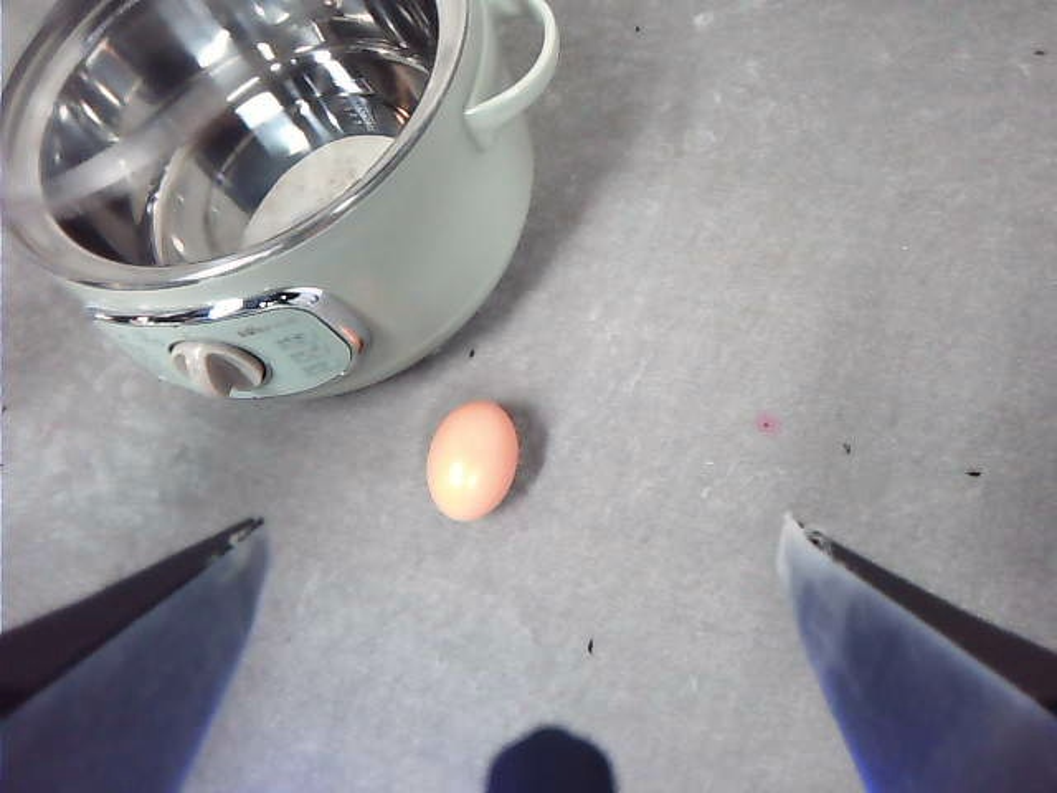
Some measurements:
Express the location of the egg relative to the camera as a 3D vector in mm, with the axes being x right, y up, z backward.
(-32, -32, -342)
